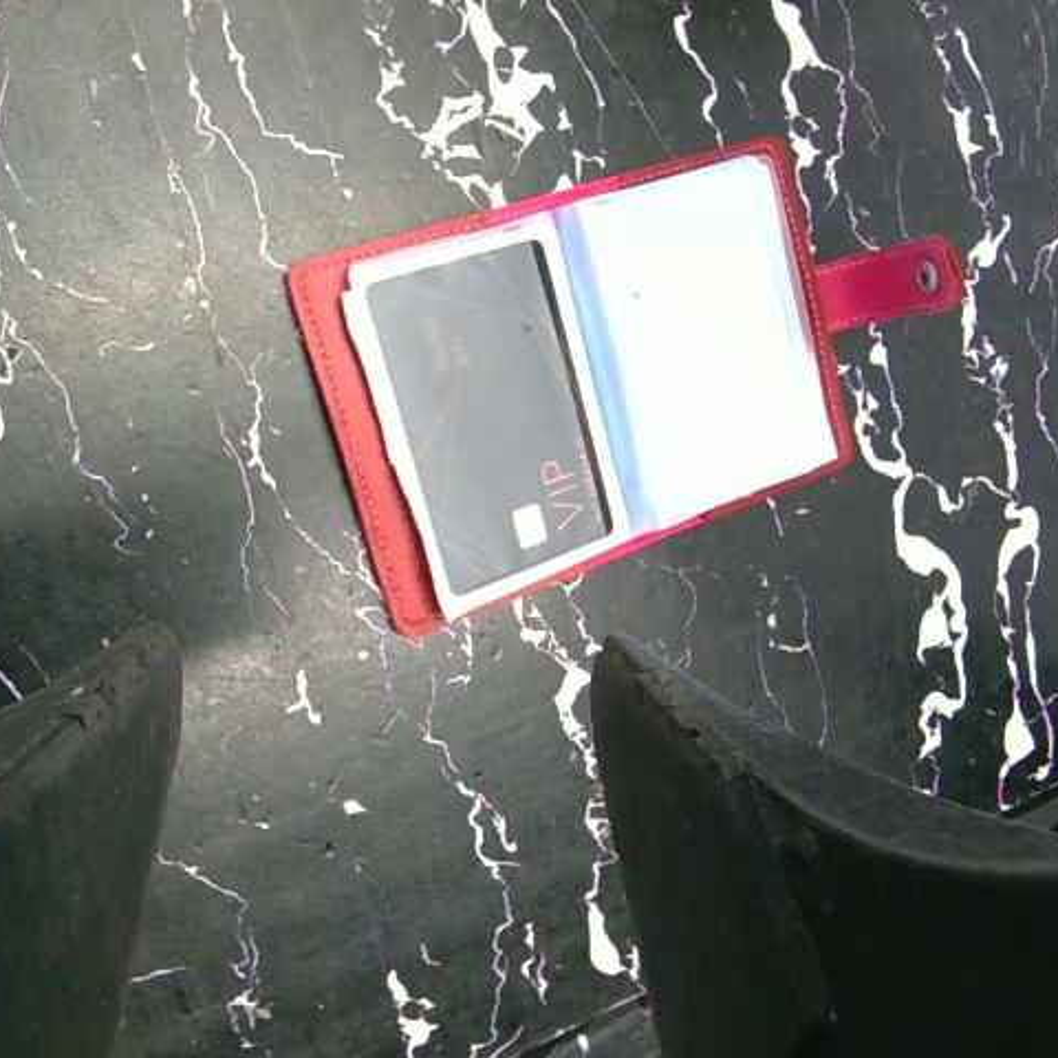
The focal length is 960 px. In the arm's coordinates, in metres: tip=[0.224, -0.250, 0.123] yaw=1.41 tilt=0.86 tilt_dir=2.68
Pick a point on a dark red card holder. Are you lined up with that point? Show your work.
Dark red card holder: pixel (904, 281)
Where the gripper would land if it went straight down: (252, 579)
Offset right in the picture ≈ 0.188 m
Offset up in the picture ≈ 0.085 m
Picture right, in the arm's axes = (cos(yaw), sin(yaw)) = (cos(1.41), sin(1.41)) = (0.160, 0.987)
Picture up, in the arm's axes = (-sin(yaw), cos(yaw)) = (-0.987, 0.160)
Move = offset right × picture right + offset up × picture up = 0.188 × (0.160, 0.987) + 0.085 × (-0.987, 0.160) = (-0.054, 0.199) m
Goal = tip + move = (0.224, -0.250) + (-0.054, 0.199) = (0.170, -0.051) m
Distance to move = √((-0.054)² + 0.199²) = 0.206 m
Lined up (within 0.02 m)? 0.206 ≥ 0.02, so no
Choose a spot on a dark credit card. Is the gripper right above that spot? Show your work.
Dark credit card: pixel (470, 320)
Where the gripper would land if it went straight down: (252, 579)
Offset right in the picture ≈ 0.056 m
Offset up in the picture ≈ 0.068 m
Picture right, in the arm's axes = (cos(yaw), sin(yaw)) = (cos(1.41), sin(1.41)) = (0.160, 0.987)
Picture up, in the arm's axes = (-sin(yaw), cos(yaw)) = (-0.987, 0.160)
Move = offset right × picture right + offset up × picture up = 0.056 × (0.160, 0.987) + 0.068 × (-0.987, 0.160) = (-0.058, 0.066) m
Goal = tip + move = (0.224, -0.250) + (-0.058, 0.066) = (0.166, -0.184) m
Distance to move = √((-0.058)² + 0.066²) = 0.088 m
Lined up (within 0.02 m)? 0.088 ≥ 0.02, so no
